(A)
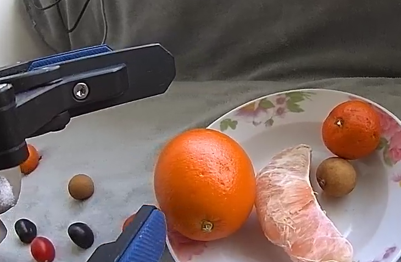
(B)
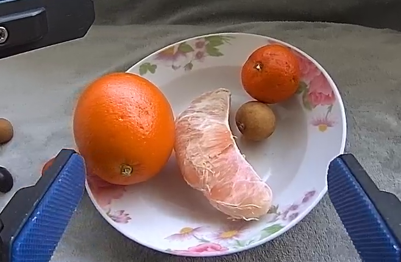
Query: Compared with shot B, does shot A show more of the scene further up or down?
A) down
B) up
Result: B
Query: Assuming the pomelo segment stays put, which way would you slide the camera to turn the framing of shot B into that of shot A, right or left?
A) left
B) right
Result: A
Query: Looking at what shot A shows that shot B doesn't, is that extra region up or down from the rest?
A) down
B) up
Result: B
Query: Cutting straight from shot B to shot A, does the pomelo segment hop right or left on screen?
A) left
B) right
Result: B
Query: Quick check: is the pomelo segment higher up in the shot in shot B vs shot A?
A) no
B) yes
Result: B
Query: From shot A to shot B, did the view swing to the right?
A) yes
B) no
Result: A
